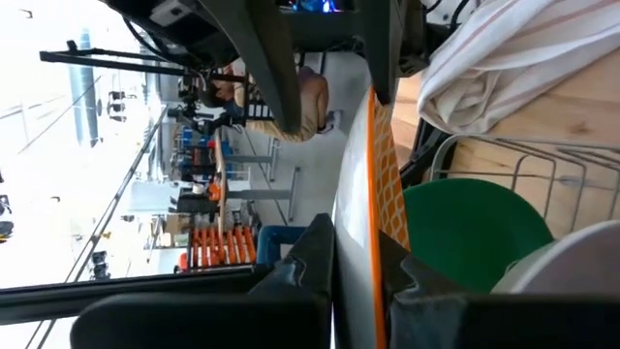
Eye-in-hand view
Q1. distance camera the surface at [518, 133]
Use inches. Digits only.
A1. 15.1

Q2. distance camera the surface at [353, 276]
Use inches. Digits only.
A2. 3.0

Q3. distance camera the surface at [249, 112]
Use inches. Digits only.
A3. 74.3

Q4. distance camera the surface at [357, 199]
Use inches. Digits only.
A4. 3.4

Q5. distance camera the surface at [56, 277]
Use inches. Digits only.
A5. 129.2

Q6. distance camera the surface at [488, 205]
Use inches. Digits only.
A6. 11.9

